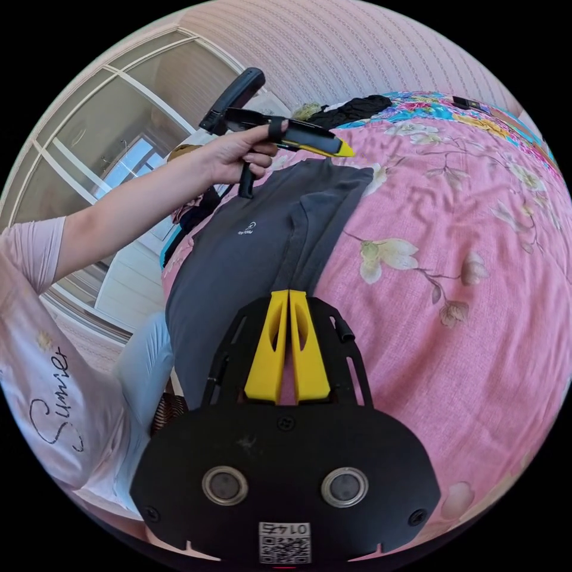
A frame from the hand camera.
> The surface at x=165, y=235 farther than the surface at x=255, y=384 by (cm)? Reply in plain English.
Behind the surface at x=255, y=384, at a greater camera distance, sits the surface at x=165, y=235, by 92.2 cm.
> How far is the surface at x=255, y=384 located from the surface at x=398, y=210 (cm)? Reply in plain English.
The real-world distance between the surface at x=255, y=384 and the surface at x=398, y=210 is approximately 19.4 cm.
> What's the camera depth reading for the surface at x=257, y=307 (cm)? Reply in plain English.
The depth of the surface at x=257, y=307 is 10.0 cm.
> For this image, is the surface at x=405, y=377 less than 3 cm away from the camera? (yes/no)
No.
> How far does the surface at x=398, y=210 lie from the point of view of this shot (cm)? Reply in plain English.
The surface at x=398, y=210 sits 13.9 cm from the camera.
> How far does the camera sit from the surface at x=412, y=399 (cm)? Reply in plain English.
Measured from the camera, the surface at x=412, y=399 is 7.0 cm away.
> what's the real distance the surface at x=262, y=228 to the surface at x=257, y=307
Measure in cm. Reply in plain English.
The surface at x=257, y=307 lies at a distance from the surface at x=262, y=228 of about 21.4 cm.
